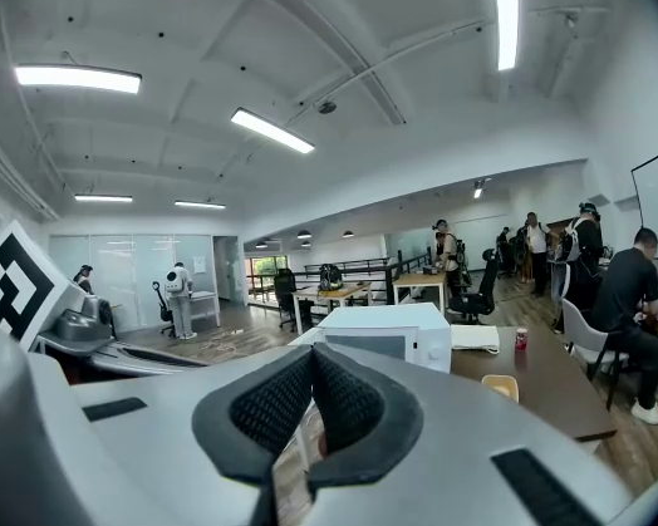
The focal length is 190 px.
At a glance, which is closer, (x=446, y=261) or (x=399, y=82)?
(x=399, y=82)

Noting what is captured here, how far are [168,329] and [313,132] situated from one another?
493.9cm

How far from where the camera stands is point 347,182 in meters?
3.449

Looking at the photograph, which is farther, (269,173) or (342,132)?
(269,173)

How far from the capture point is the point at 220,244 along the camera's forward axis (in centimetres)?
526.4

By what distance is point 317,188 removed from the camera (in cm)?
384.1

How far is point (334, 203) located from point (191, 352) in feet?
12.031

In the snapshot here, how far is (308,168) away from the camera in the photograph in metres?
3.891

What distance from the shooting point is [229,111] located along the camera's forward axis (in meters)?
2.139

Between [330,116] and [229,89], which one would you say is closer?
[229,89]

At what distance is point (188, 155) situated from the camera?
9.432 ft

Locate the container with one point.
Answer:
(499, 387)

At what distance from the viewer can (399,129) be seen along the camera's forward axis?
2.763m

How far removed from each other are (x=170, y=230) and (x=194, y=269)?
1.174 m

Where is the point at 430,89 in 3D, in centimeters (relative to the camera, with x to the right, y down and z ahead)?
(153.6, -248.1, 196.7)

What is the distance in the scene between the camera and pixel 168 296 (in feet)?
9.030

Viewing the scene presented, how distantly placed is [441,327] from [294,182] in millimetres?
4334

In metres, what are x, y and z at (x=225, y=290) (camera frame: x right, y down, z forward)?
(-3.242, 0.908, 5.442)
